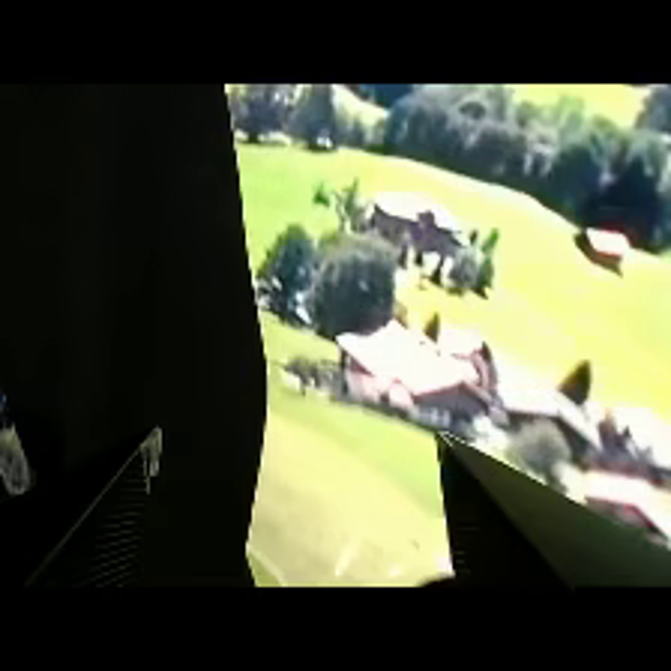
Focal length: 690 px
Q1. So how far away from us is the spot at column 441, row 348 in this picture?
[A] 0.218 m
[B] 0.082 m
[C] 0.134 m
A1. [A]

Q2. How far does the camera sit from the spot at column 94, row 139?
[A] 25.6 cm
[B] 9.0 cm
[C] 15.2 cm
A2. [A]

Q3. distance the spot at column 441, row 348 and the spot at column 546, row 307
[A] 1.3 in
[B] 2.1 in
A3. [A]

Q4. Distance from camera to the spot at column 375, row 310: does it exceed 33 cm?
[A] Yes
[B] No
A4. [B]

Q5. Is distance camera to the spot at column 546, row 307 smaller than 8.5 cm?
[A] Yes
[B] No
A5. [B]

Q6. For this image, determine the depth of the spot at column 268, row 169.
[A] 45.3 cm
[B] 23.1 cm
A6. [B]

